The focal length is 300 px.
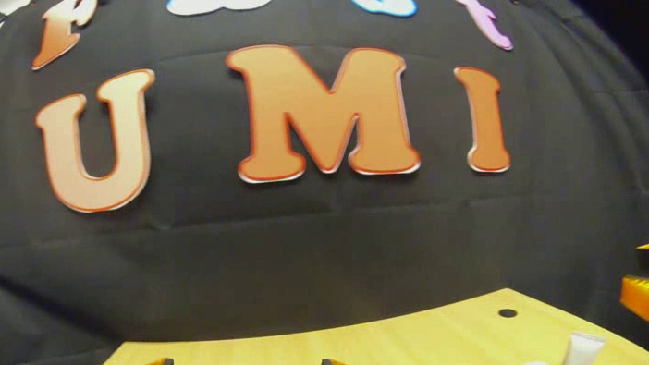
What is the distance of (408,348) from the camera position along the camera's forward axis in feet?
1.721

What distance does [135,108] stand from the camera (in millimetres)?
498

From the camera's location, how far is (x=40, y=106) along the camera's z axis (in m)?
0.447

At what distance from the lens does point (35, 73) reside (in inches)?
17.49

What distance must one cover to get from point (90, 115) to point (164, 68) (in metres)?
0.199

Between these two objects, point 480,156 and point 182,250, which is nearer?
point 182,250

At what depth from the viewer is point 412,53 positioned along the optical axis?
26.08 inches

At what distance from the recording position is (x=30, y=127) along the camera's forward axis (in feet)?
1.445

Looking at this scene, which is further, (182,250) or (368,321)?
(368,321)

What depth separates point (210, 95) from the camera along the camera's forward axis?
541mm

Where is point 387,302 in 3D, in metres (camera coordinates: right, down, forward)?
(0.170, 0.321, 0.665)

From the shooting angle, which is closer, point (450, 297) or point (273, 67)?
point (273, 67)

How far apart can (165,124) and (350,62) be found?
412 mm

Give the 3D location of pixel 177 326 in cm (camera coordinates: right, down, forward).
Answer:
(-33.8, 38.1, 55.2)

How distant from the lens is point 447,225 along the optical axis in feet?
2.300

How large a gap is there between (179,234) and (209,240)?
64mm

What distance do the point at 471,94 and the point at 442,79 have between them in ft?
0.287

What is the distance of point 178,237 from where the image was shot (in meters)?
0.537

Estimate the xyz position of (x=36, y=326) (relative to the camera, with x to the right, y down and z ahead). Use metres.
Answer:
(-0.743, 0.396, 0.404)

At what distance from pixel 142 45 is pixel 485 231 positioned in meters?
0.963

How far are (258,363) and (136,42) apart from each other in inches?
33.68
